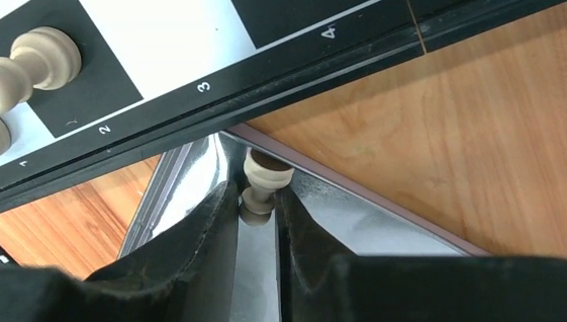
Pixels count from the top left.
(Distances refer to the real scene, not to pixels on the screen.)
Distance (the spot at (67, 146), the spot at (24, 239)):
8.7 centimeters
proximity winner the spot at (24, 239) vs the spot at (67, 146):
The spot at (67, 146)
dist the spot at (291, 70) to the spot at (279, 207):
3.9 centimeters
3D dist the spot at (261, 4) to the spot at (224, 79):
2.2 centimeters
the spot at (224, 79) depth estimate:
11.1 centimeters
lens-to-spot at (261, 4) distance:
9.9 centimeters
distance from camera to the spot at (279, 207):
12.4 centimeters
